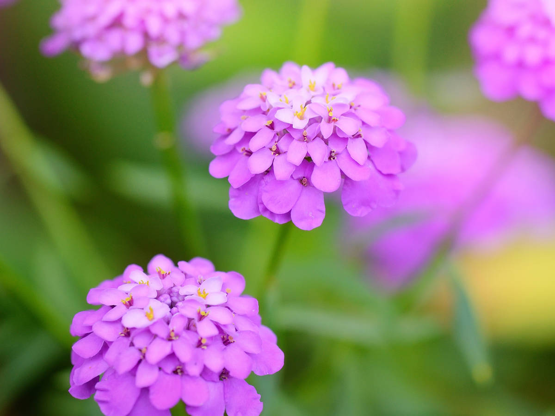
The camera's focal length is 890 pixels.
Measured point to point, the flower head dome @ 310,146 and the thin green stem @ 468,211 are 3 inches apart.
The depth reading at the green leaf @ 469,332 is 8 inches.
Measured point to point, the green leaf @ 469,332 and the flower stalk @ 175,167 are 3 inches apart.
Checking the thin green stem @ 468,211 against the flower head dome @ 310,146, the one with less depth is the flower head dome.
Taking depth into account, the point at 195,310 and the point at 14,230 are 6 inches apart.
